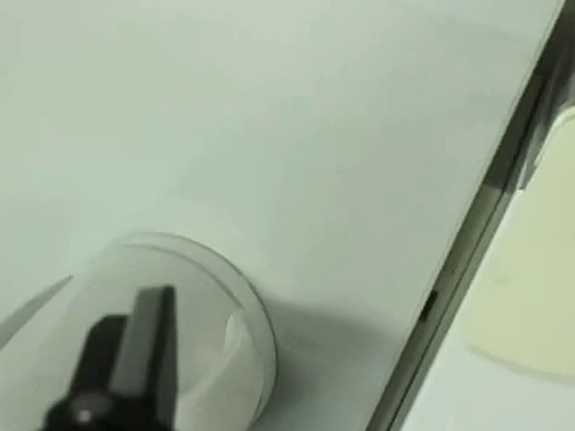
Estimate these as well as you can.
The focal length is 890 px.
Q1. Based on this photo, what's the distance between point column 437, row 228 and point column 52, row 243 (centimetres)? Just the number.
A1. 28.8

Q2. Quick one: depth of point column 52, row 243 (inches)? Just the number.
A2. 25.8

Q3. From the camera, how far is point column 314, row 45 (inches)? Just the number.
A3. 21.5

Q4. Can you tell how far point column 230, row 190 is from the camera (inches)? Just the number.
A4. 23.3

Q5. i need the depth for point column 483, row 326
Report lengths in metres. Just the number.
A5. 0.395

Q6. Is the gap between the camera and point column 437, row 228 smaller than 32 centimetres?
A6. no

